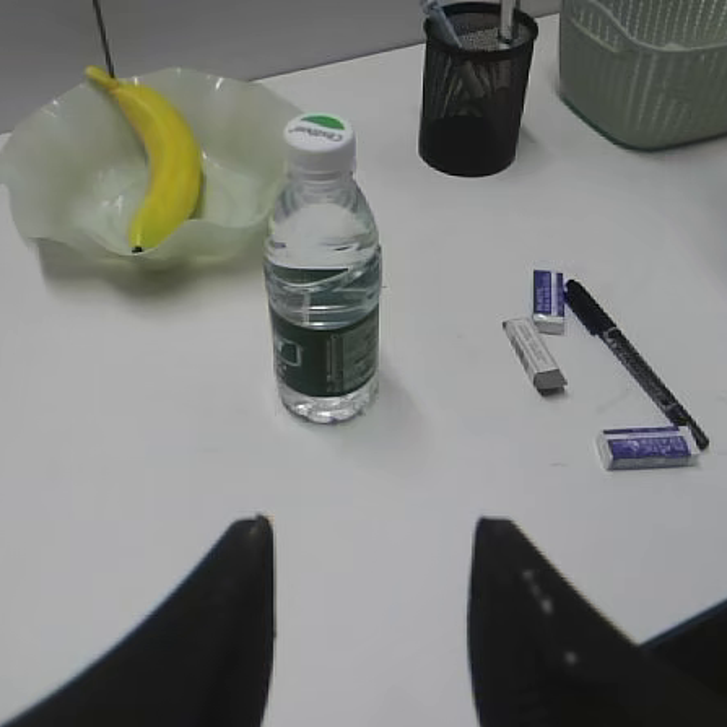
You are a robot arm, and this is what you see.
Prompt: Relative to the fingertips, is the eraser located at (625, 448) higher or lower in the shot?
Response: The eraser located at (625, 448) is higher in the shot.

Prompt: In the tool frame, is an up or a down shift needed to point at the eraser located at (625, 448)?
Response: It's down.

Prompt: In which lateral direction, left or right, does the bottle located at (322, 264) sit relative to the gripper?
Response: Confirmed: left.

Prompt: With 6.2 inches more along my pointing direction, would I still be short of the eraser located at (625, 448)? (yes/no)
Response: Yes

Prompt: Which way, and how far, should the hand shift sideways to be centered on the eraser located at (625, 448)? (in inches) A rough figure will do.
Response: That's 6 inches right.

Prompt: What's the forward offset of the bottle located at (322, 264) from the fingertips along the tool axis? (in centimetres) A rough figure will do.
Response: It's 26 centimetres.

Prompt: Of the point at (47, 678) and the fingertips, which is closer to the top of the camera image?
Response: The fingertips are closer to the top edge than the point at (47, 678).

